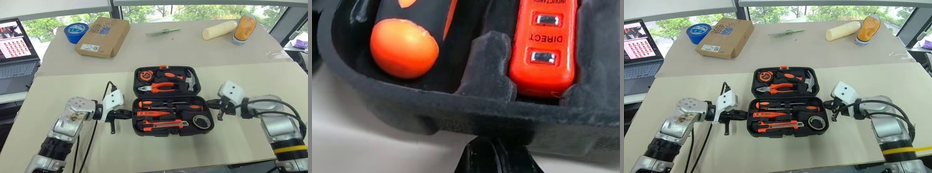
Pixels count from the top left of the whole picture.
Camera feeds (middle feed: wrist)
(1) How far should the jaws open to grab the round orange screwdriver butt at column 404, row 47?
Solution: 2 centimetres
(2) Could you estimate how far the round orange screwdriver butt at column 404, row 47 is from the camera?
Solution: 10 centimetres
